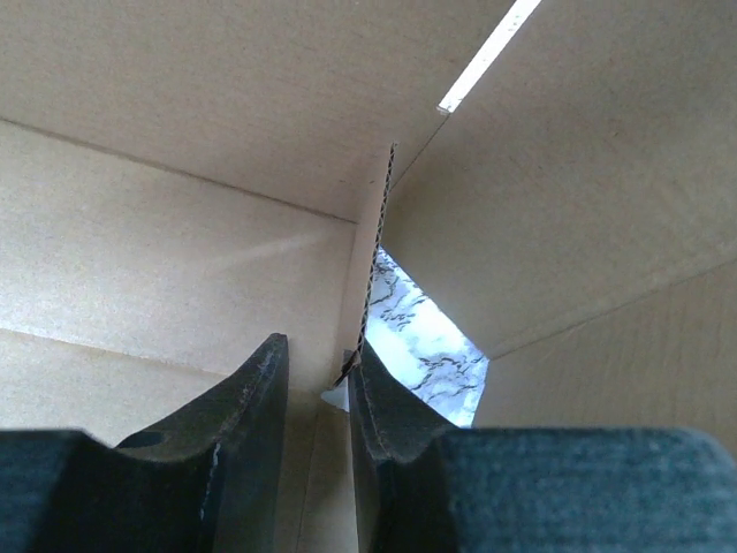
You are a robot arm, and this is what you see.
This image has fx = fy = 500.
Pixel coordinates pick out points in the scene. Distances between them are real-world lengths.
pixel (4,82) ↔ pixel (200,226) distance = 6.9cm
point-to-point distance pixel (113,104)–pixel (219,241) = 5.0cm
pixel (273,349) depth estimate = 12.7cm
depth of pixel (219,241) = 15.9cm
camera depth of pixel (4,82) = 13.9cm
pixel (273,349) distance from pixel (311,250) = 5.0cm
